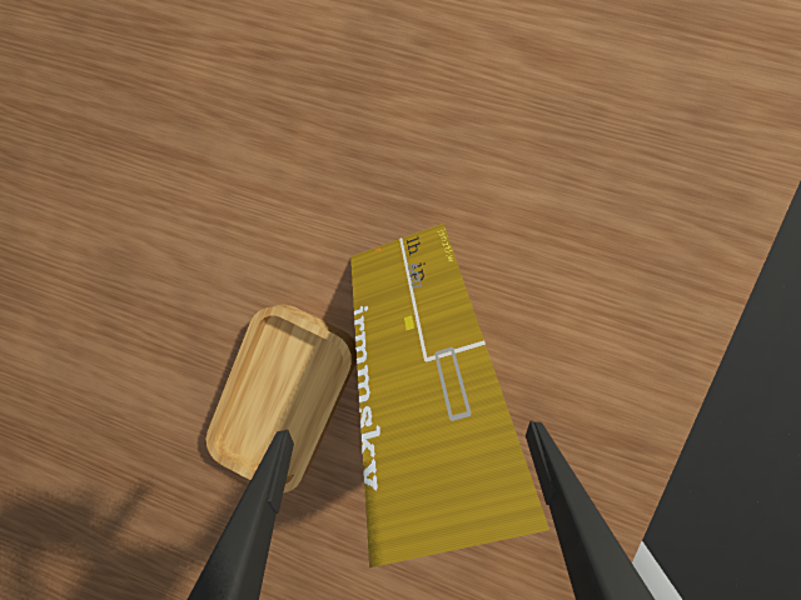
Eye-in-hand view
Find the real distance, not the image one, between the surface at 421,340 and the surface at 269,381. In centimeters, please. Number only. 13.7
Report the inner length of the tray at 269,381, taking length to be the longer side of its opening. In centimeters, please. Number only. 11.5
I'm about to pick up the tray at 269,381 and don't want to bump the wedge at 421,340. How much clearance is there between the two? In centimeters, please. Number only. 1.8
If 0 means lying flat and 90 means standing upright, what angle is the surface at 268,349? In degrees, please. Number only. 0
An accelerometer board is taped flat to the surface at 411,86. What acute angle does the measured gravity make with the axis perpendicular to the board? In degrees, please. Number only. 0
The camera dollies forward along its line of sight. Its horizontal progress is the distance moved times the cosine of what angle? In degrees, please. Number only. 80
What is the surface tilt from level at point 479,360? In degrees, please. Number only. 45
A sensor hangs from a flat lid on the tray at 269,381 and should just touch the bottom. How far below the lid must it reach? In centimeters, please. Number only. 1.2
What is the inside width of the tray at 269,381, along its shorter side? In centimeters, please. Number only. 6.6
